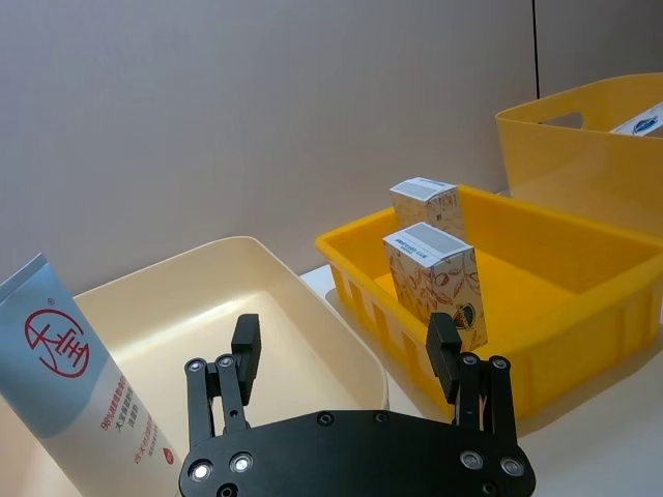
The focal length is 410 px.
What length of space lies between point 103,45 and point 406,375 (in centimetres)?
39.4

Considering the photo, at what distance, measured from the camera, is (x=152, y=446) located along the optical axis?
22.8cm

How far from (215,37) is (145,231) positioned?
21.2 centimetres

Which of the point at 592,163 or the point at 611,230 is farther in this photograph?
the point at 592,163

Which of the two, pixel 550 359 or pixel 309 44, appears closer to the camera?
pixel 550 359

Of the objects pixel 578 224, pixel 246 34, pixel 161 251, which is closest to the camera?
pixel 578 224

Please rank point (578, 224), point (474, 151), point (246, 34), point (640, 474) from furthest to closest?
point (474, 151) > point (246, 34) > point (578, 224) > point (640, 474)

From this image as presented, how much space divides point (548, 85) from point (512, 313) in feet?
1.29

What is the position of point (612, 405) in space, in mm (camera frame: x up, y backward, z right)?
(-95, -248, 174)

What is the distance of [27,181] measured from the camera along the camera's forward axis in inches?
15.12

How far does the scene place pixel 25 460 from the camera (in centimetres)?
31.4

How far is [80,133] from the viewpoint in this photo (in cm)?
38.6

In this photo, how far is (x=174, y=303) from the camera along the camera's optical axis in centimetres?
45.2

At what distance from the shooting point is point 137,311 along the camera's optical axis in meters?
0.44

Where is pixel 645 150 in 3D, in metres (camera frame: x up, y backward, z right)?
(0.078, -0.314, 0.246)

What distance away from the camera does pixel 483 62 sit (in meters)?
0.52

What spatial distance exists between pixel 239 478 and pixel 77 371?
0.458 ft

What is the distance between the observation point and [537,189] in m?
0.47

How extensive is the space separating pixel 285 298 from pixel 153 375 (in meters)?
0.15

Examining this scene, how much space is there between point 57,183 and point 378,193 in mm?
353

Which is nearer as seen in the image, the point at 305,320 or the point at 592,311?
the point at 592,311

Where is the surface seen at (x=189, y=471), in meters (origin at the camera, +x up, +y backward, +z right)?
(-0.061, -0.111, -0.039)

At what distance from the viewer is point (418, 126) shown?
515mm
